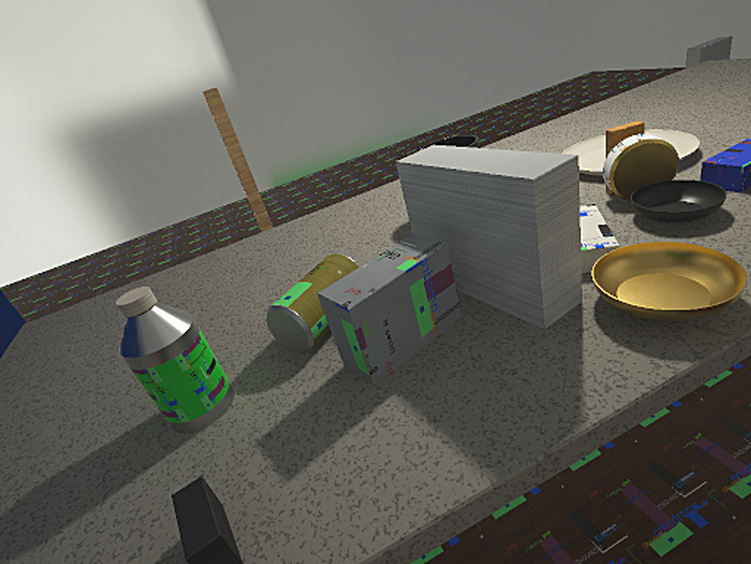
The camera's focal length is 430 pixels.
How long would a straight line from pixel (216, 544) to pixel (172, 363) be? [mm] about 169 mm
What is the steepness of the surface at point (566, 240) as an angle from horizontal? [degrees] about 90°
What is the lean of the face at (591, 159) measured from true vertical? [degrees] about 89°
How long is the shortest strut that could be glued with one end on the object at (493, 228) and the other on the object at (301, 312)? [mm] about 76 mm
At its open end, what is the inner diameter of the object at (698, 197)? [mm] about 94 mm
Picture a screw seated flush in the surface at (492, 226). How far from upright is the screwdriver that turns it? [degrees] about 90°
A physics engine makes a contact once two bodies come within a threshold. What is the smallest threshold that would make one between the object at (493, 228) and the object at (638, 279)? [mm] about 9 mm
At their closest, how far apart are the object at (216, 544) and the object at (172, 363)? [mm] about 102 mm
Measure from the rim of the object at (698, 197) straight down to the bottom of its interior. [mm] about 22 mm
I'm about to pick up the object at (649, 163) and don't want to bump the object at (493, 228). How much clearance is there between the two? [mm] about 210 mm
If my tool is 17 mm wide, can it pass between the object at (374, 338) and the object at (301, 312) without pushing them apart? yes
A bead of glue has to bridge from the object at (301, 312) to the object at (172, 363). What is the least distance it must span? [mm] about 67 mm
